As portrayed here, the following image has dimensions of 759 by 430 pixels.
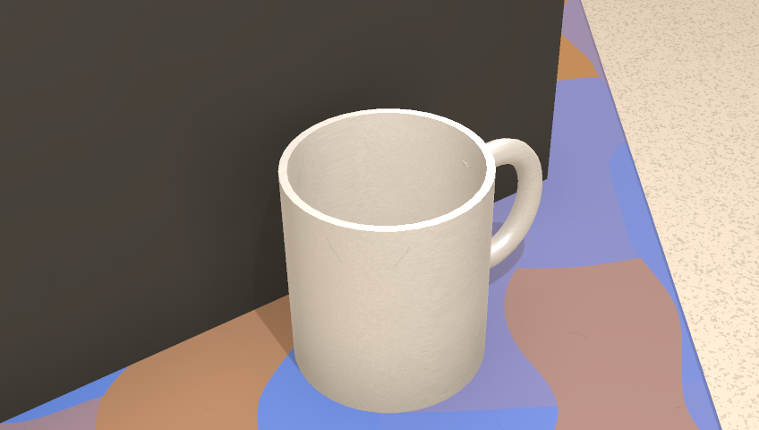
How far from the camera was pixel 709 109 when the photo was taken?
6.199 ft

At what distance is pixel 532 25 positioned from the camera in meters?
0.452

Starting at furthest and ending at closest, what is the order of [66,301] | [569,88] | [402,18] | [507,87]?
[569,88] → [507,87] → [402,18] → [66,301]

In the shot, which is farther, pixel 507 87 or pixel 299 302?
pixel 507 87

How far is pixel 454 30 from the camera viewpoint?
42.7cm

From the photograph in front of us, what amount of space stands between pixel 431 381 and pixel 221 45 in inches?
5.61

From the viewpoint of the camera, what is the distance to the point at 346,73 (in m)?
0.406

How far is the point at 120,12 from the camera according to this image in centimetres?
33.8

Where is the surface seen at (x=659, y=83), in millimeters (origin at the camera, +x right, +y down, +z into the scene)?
(520, -244, 1966)

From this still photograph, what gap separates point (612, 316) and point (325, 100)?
0.483ft

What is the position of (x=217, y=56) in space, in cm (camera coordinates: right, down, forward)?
(-5.6, -5.5, 36.7)

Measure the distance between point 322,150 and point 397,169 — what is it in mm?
34

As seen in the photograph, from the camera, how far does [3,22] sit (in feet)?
1.041

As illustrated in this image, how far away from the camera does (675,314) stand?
0.434m

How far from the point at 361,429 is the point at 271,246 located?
0.086 metres

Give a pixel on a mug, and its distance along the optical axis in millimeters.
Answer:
[401, 281], 355 millimeters

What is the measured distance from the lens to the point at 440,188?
0.413 meters

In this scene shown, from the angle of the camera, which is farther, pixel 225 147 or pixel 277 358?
pixel 277 358
